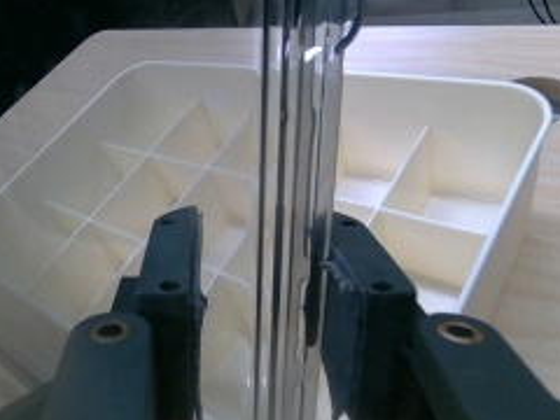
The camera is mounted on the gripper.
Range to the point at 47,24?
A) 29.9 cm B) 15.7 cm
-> B
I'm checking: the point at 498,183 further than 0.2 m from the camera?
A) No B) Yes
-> B
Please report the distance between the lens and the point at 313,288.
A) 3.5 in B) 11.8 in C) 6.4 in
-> A
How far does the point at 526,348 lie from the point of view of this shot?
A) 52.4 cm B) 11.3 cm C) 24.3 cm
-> C
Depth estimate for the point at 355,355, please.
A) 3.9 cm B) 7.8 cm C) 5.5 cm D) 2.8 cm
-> B
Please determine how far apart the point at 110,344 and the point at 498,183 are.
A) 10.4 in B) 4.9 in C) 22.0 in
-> A
